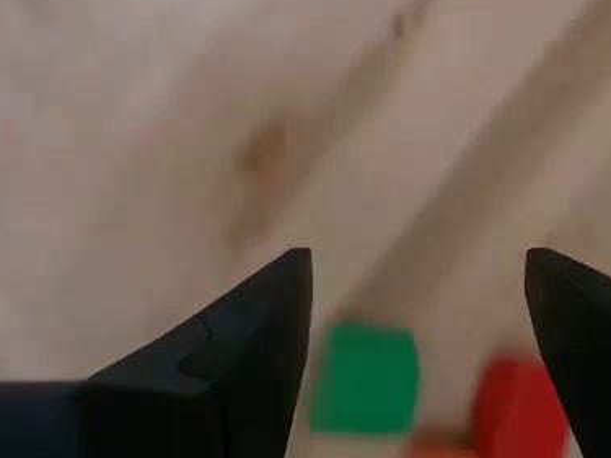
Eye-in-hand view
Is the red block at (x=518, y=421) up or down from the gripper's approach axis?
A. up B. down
B. down
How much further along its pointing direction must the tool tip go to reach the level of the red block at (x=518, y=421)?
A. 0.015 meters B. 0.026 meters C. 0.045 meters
C. 0.045 meters
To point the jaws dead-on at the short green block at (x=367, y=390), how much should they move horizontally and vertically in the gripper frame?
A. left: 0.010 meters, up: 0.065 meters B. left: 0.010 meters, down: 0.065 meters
B. left: 0.010 meters, down: 0.065 meters
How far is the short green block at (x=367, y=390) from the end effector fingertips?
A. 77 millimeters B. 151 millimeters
A. 77 millimeters
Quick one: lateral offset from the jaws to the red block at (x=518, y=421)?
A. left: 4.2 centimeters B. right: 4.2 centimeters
B. right: 4.2 centimeters
